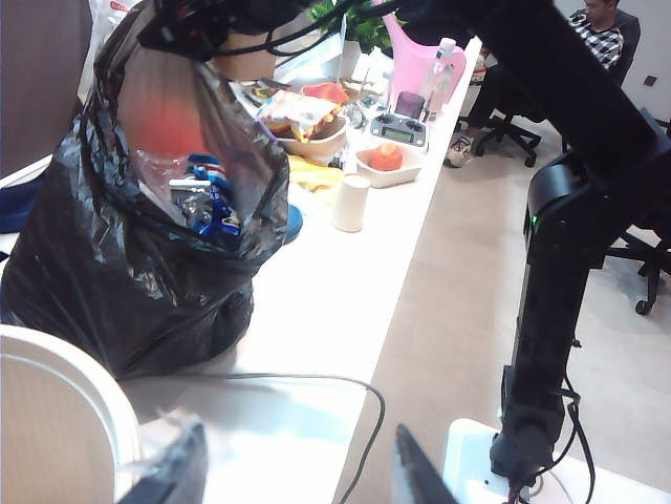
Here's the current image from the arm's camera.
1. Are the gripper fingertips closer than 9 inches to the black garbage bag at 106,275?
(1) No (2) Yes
(1) No
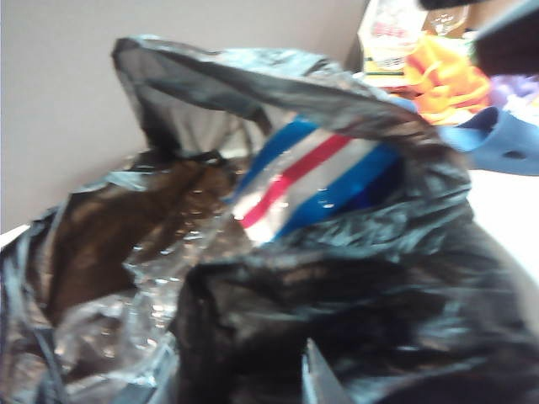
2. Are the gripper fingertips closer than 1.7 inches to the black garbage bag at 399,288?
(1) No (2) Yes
(1) No
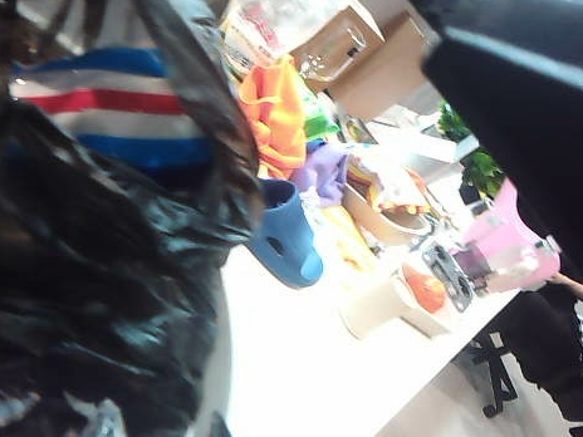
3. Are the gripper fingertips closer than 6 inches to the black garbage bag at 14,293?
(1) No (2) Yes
(2) Yes
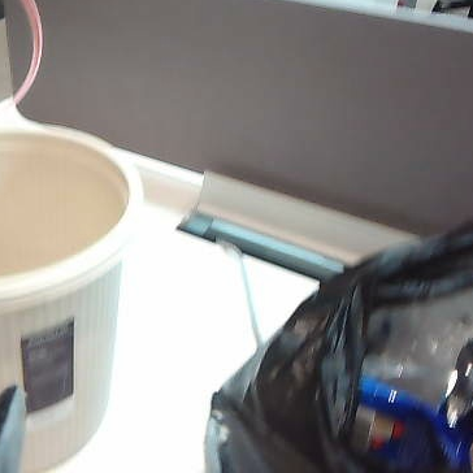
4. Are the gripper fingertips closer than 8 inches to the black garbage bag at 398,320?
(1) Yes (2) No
(2) No
